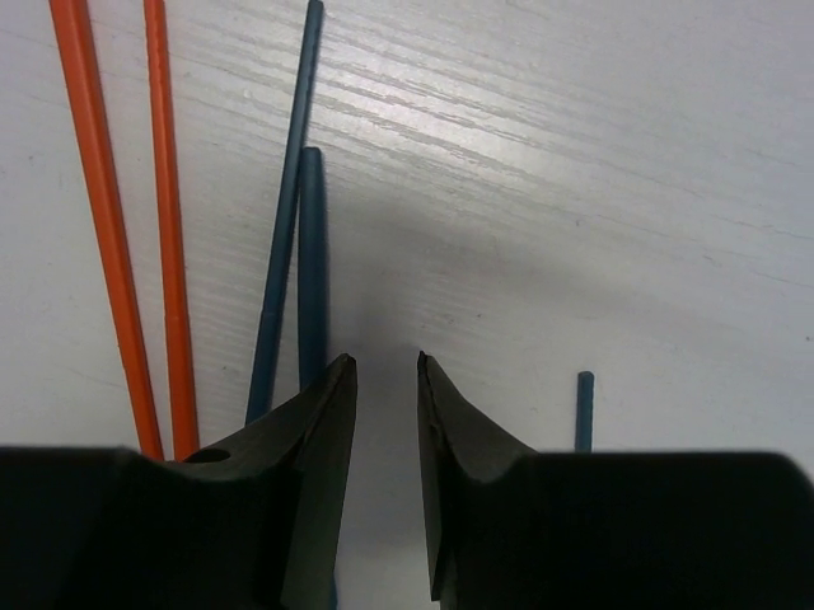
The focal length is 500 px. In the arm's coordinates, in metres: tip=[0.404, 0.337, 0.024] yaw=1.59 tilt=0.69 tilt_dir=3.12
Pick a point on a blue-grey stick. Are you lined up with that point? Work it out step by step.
Blue-grey stick: at (261, 390)
Going straight down, the gripper lands at: (386, 361)
Gap right in the picture ≈ -0.038 m
Gap up in the picture ≈ -0.009 m
Picture right, in the arm's axes = (cos(yaw), sin(yaw)) = (cos(1.59), sin(1.59)) = (-0.019, 1.000)
Picture up, in the arm's axes = (-sin(yaw), cos(yaw)) = (-1.000, -0.019)
Move = gap right * picture right + gap up * picture up = -0.038 * (-0.019, 1.000) + (-0.009) * (-1.000, -0.019) = (0.010, -0.038) m
New position = tip + move = (0.404, 0.337) + (0.010, -0.038) = (0.414, 0.299) m
Length of the move = sqrt(0.010^2 + (-0.038)^2) = 0.039 m
Lined up (within 0.02 m)? 0.039 >= 0.02, so no
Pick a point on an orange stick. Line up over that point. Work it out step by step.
Orange stick: at (115, 242)
Going straight down, the gripper lands at: (386, 361)
Gap right in the picture ≈ -0.077 m
Gap up in the picture ≈ 0.037 m
Picture right, in the arm's axes = (cos(yaw), sin(yaw)) = (cos(1.59), sin(1.59)) = (-0.019, 1.000)
Picture up, in the arm's axes = (-sin(yaw), cos(yaw)) = (-1.000, -0.019)
Move = gap right * picture right + gap up * picture up = -0.077 * (-0.019, 1.000) + 0.037 * (-1.000, -0.019) = (-0.036, -0.078) m
New position = tip + move = (0.404, 0.337) + (-0.036, -0.078) = (0.368, 0.259) m
Length of the move = sqrt((-0.036)^2 + (-0.078)^2) = 0.086 m
Already lined up (within 0.02 m)? 0.086 >= 0.02, so no
